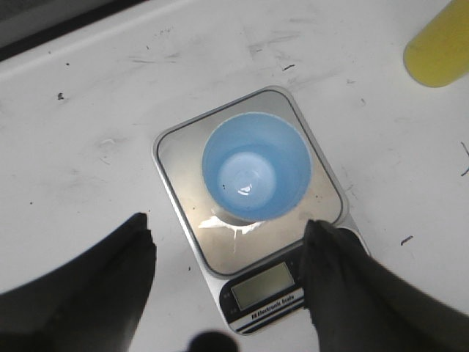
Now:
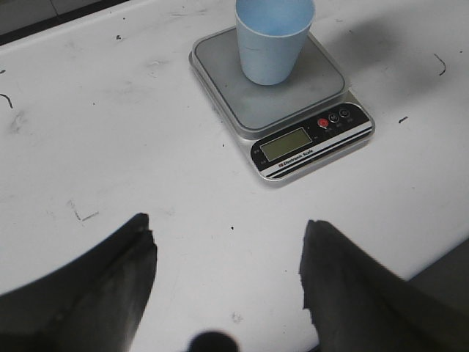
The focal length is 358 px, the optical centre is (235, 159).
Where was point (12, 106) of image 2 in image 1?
out of view
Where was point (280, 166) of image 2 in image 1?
[253, 317]
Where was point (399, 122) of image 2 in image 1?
[401, 243]
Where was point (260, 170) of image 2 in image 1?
[229, 322]
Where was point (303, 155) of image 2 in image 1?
[281, 302]
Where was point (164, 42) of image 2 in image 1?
[121, 106]
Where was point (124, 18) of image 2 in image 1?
[67, 64]
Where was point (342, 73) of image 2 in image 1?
[341, 192]
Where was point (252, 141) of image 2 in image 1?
[222, 282]
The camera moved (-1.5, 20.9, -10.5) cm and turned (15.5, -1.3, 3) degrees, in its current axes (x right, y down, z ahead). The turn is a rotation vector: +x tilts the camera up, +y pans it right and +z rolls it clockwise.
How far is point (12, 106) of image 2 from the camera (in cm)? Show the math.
Match in image 1: out of view, so can't triangulate
Depth ≈ 42.6 cm
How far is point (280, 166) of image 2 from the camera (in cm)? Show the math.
Match in image 1: (253, 317)
Lens distortion: small
With the camera's turn undone = (253, 317) rotated by (-15.5, 1.3, -3) degrees = (278, 451)
Parallax in y = 451 − 166 = 285 px
Pixels from centre = 451 − 159 = 292 px
Depth = (focal length × move down − pixels from centre × move ahead) ÷ parallax = (358 × 20.9 − 292 × (-10.5)) ÷ 285 = (7482.2 − (-3066)) ÷ 285 = 10548.2 ÷ 285 = 37.0 cm
